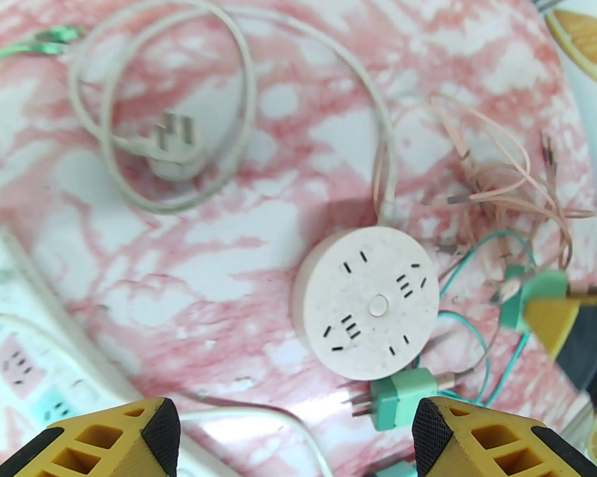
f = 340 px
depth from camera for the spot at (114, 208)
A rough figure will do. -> It's about 194 millimeters away.
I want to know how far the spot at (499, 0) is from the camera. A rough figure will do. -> Roughly 318 millimeters.
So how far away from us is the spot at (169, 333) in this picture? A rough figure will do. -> Looks like 202 millimeters.
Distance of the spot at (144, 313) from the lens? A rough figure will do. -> It's about 198 millimeters away.
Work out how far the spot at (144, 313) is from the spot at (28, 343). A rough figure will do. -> approx 83 millimeters
